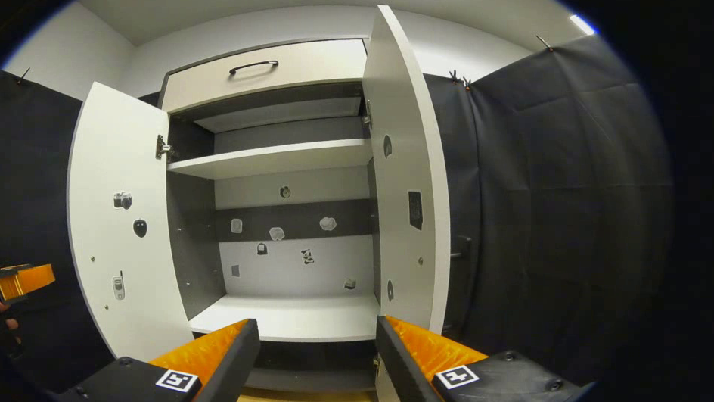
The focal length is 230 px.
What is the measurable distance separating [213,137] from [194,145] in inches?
4.26

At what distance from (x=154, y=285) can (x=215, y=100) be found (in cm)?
44.9

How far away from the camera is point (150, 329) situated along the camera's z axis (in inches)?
8.41

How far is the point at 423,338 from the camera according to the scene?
10.1cm

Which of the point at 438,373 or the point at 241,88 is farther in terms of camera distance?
the point at 241,88

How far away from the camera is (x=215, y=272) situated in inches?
20.74

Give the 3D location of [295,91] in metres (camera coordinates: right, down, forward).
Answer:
(-0.113, -0.263, 0.409)

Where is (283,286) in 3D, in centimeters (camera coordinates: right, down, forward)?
(-20.9, 28.1, 60.0)

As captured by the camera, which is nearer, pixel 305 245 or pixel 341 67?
pixel 341 67

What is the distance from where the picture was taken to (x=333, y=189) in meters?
0.618

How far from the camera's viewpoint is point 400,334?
10.8 cm

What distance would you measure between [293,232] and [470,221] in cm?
63.2

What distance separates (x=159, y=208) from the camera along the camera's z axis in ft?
1.068

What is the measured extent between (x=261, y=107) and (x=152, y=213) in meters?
0.359

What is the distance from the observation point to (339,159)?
0.518 m

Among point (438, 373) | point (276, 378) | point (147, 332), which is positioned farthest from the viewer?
point (276, 378)

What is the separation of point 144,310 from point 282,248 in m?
0.425

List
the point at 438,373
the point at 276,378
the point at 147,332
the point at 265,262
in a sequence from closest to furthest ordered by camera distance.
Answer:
the point at 438,373
the point at 147,332
the point at 276,378
the point at 265,262

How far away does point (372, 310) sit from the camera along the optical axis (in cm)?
50.0

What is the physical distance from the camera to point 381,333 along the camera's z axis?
0.120m

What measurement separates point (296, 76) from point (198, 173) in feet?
1.144

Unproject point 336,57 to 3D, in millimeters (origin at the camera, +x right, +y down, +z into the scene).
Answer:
(-20, -346, 380)
